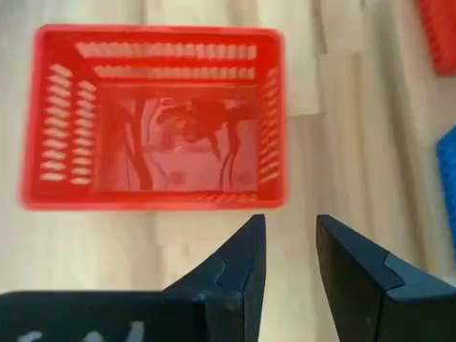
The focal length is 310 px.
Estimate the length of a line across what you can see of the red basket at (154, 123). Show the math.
Actual span ≈ 14.8 cm
Edge pixels: (28, 117), (284, 117)
Span in pixels = 284 - 28 = 256 px
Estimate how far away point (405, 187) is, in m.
0.242
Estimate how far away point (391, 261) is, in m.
0.070
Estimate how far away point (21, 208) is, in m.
0.224
